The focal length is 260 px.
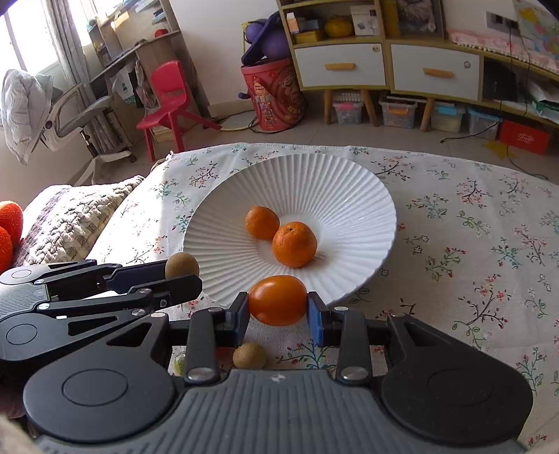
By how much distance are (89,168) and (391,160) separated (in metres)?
1.90

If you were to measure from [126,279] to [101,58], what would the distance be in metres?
2.49

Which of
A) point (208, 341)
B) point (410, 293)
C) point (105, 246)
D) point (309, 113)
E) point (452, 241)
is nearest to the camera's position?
point (208, 341)

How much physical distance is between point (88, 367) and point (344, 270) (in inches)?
7.49

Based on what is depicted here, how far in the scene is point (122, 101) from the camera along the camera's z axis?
155.0 cm

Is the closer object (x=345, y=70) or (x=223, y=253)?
(x=223, y=253)

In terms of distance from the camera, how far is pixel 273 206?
11.92 inches

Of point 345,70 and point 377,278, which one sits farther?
point 345,70

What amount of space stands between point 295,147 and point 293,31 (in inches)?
31.59

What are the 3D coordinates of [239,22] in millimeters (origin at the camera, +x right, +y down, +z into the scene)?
(-207, -1162, 1042)

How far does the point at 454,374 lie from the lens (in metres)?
0.05

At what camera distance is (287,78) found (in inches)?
40.73

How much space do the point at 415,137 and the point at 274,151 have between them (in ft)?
2.74

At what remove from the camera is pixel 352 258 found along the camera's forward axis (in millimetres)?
216

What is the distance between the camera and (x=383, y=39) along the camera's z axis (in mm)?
700

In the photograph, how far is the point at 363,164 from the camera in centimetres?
33.7

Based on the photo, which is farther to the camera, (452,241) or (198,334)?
(452,241)

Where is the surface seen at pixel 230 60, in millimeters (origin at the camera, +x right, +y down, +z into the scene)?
(-279, -1050, 1270)

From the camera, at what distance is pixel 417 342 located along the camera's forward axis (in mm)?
74

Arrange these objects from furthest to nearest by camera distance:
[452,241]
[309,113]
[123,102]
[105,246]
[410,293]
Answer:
[123,102]
[309,113]
[105,246]
[452,241]
[410,293]

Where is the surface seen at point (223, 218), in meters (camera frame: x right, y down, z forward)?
(-0.061, -0.022, 0.291)

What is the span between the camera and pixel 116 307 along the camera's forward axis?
0.11m

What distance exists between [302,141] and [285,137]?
0.11 meters
